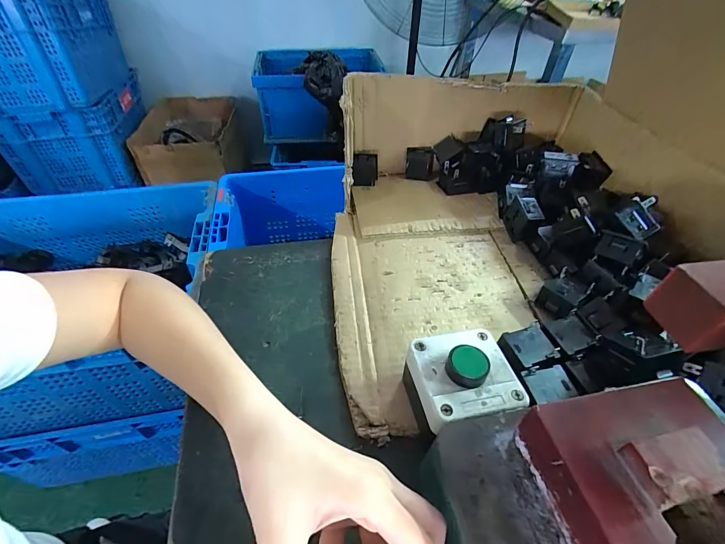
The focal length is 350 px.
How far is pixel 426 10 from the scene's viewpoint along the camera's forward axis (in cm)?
141.2

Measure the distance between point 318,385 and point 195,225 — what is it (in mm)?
511

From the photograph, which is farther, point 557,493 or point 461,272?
point 461,272

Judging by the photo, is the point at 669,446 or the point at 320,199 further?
the point at 320,199

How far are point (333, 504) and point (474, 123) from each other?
543mm

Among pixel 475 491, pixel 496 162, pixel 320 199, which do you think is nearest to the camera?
pixel 475 491

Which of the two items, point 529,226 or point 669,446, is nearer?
point 669,446

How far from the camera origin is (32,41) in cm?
101.5

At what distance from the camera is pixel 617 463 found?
16.7cm

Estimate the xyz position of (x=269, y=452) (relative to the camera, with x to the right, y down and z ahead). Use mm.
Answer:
(-48, 94, 184)

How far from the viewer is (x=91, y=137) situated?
1.240m

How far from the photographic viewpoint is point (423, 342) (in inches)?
10.64

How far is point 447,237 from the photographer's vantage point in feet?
1.401

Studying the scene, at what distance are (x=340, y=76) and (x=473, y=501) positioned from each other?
4.372 feet

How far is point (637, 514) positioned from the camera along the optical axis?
0.154 meters

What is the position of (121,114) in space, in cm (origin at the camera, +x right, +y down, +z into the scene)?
(-92.6, -60.5, 134.9)

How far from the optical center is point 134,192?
76.9 cm

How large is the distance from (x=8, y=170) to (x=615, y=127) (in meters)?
1.739

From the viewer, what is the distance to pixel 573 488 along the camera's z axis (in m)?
0.165

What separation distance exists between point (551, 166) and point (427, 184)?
0.165 m

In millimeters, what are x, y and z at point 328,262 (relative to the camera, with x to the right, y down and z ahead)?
(-39, -11, 397)

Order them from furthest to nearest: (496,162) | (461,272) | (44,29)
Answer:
(44,29)
(496,162)
(461,272)

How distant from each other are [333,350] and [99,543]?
0.870 feet
